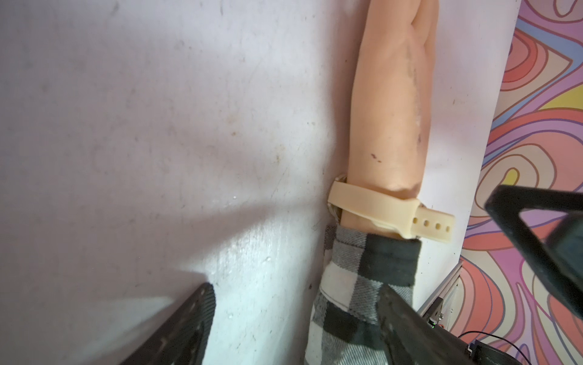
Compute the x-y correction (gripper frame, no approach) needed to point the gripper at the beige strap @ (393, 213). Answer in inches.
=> 2.2 in right, 0.8 in up
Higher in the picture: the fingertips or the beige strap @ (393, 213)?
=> the beige strap @ (393, 213)
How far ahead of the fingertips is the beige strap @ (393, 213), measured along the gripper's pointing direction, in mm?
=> 31 mm
